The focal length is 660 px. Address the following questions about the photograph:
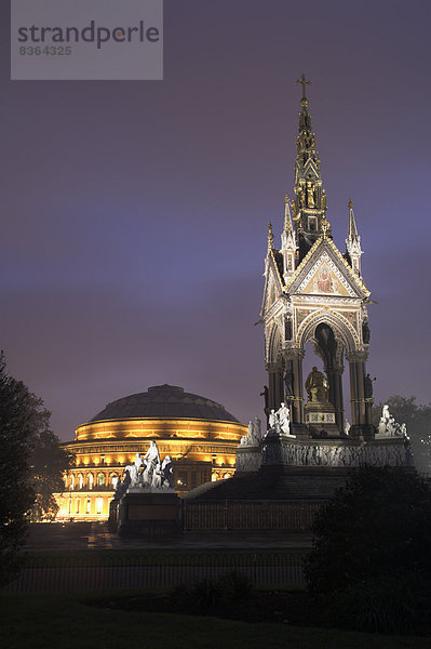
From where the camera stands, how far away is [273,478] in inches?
1480

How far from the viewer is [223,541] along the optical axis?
1078 inches

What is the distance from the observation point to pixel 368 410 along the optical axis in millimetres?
43844

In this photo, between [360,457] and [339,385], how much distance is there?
8041mm

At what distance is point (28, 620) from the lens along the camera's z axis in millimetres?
12000

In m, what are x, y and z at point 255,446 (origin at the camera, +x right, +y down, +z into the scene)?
(2.76, 8.39, 45.72)

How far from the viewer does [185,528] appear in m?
30.8

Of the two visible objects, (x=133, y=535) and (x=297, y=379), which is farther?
(x=297, y=379)

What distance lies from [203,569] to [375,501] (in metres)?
6.97

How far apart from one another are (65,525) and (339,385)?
2235 centimetres

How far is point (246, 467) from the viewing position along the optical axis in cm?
4516

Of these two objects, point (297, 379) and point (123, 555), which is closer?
point (123, 555)

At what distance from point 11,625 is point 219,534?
19398 mm

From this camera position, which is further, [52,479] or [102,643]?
[52,479]

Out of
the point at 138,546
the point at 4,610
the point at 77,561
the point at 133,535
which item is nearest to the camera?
the point at 4,610

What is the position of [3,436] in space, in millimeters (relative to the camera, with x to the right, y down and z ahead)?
(-4491, 2372, 14047)

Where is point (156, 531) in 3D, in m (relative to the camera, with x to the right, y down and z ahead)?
(-2.65, 9.23, 29.56)

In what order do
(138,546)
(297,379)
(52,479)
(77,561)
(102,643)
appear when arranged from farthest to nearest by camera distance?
1. (52,479)
2. (297,379)
3. (138,546)
4. (77,561)
5. (102,643)

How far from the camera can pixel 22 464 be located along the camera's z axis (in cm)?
1415

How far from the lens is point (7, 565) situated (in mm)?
13328

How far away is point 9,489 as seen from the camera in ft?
44.5

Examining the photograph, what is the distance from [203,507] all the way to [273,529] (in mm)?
3414

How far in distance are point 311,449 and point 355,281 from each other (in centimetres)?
1282
